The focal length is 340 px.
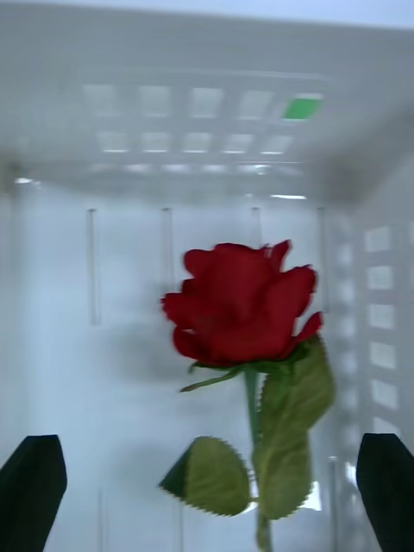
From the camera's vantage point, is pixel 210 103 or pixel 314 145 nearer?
pixel 210 103

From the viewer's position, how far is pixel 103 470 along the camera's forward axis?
0.213 m

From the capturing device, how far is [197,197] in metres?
0.227

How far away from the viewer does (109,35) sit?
0.405 ft

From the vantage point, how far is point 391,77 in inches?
5.86

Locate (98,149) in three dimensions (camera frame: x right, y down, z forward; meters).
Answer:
(-0.061, -0.075, 0.198)

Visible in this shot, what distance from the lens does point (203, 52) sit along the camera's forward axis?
0.436ft

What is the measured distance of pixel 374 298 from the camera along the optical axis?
219mm

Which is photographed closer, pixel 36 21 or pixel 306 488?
pixel 36 21

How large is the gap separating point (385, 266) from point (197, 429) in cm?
15.7

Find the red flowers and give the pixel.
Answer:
[241, 303]

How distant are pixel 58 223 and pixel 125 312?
0.072m

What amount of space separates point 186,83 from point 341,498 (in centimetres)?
27.2

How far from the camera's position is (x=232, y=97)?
0.523 ft

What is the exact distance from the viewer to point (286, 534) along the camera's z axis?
22.5cm

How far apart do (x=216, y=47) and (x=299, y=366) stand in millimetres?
143

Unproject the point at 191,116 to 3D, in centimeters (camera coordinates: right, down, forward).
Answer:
(-0.6, -8.3, 17.4)
